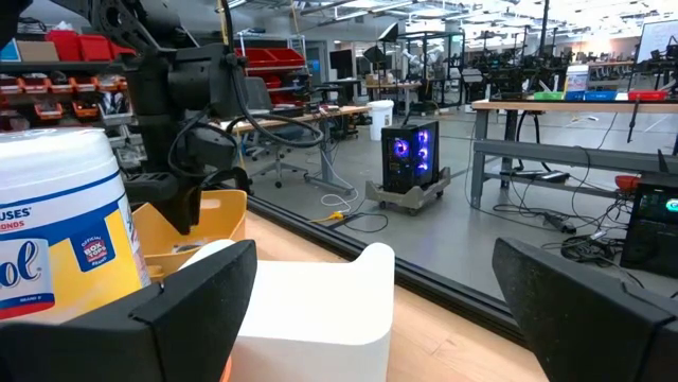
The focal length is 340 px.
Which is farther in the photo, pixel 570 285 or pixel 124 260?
pixel 124 260

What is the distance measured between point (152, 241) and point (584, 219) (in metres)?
2.748

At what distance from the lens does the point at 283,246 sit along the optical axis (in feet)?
1.792

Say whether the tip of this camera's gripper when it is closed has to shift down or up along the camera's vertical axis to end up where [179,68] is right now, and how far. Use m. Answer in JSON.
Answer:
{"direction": "up", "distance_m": 0.148}

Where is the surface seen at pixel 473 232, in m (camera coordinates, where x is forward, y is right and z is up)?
(2.339, 0.909, -0.275)

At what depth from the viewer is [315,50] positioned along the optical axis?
471.4cm

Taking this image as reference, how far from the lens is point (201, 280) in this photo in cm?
7.5

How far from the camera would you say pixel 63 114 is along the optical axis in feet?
7.503

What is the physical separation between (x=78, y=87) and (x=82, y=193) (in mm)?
2725

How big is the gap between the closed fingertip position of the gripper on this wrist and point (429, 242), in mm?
2261

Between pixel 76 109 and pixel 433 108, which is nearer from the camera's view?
pixel 76 109

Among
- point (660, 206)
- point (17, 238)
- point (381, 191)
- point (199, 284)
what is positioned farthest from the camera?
point (381, 191)

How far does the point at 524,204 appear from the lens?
272.1 cm

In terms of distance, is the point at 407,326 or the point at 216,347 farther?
the point at 407,326

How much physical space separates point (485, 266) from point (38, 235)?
2078 mm

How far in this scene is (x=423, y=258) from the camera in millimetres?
2084

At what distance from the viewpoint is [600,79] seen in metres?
2.006

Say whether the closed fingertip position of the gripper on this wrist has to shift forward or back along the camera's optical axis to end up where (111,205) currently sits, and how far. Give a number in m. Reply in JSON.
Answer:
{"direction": "forward", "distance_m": 0.066}

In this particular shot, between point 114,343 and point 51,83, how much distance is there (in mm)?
2923

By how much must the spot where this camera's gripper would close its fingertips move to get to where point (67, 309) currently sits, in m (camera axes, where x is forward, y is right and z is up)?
(0.052, -0.140, -0.037)

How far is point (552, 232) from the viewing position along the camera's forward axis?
88.96 inches

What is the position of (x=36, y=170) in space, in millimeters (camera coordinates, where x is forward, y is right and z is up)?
(151, -135, 10)

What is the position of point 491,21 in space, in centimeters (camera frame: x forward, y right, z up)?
(447.5, 198.7, 224.1)

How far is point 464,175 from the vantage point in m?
3.403

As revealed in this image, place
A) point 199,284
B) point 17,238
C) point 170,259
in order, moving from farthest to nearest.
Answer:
1. point 170,259
2. point 17,238
3. point 199,284

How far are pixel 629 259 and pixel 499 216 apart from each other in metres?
0.807

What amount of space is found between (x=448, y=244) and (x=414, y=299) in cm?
194.0
